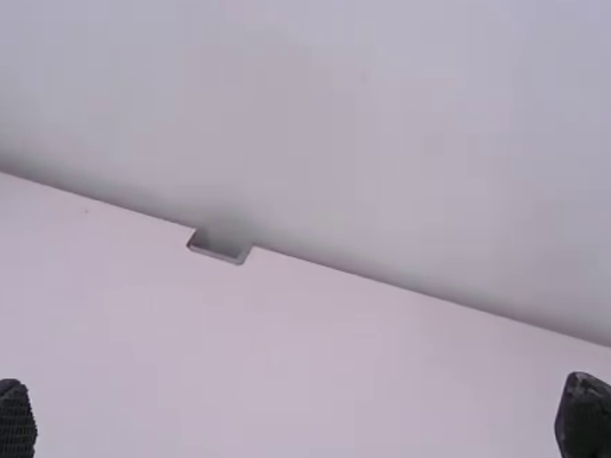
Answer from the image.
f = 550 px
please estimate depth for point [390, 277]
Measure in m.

about 0.580 meters

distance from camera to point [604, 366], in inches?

about 20.0 inches

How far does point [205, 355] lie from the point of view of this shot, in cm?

about 47.8 centimeters

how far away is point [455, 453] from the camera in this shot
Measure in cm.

about 43.6 centimeters

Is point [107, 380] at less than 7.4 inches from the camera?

no

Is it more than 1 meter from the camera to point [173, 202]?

no

